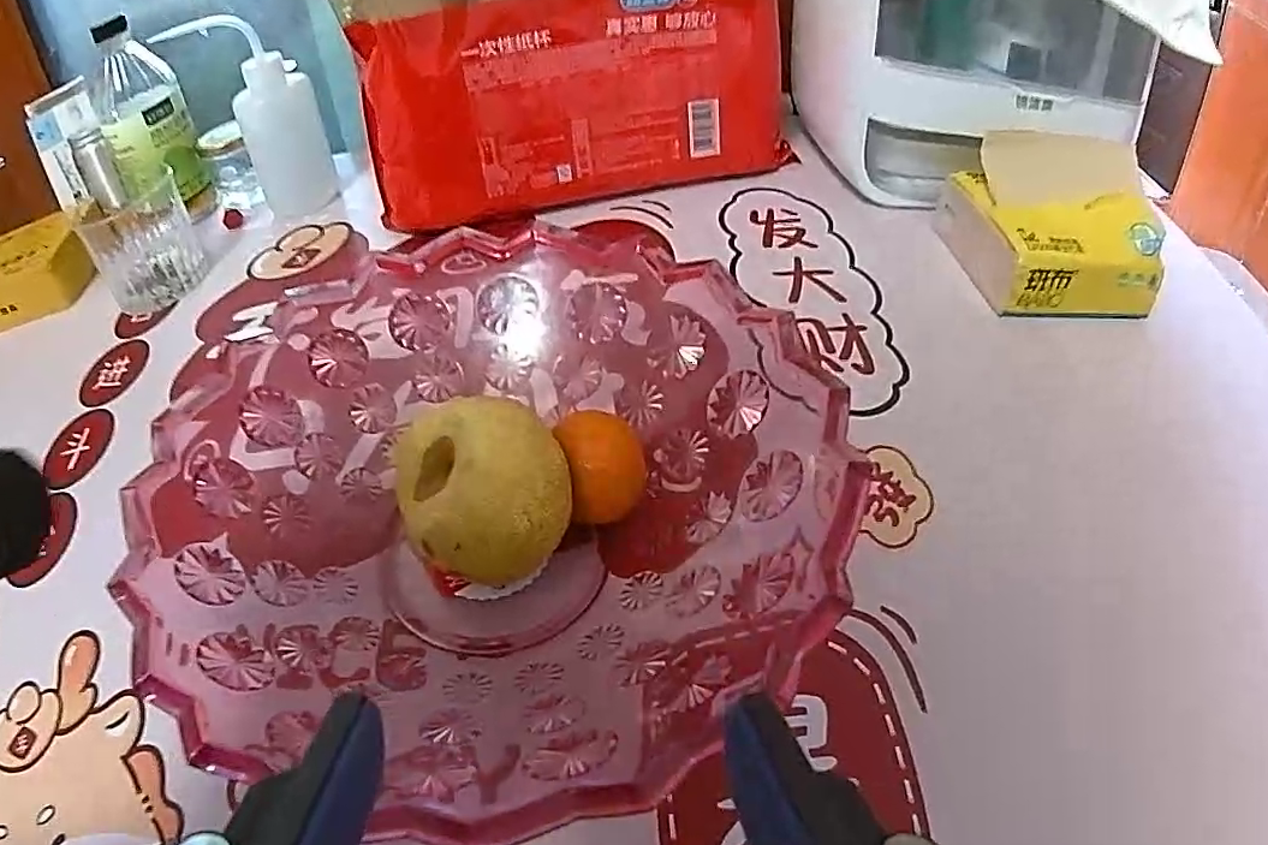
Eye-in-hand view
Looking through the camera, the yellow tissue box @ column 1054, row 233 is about 33.8 centimeters away.
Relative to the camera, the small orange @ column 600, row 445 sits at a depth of 28.0 centimeters.
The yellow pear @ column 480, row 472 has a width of 6.4 centimeters.
